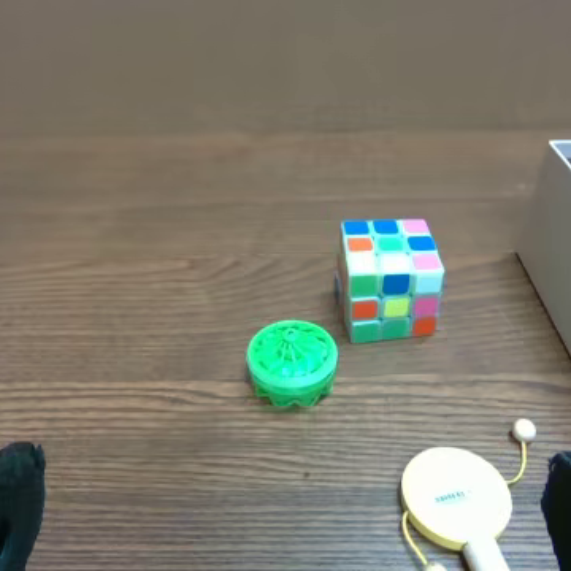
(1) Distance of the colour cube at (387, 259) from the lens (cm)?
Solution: About 30.7 cm.
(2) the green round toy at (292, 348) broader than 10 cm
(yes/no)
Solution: No
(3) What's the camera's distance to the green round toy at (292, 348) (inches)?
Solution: Estimated at 11.7 in.
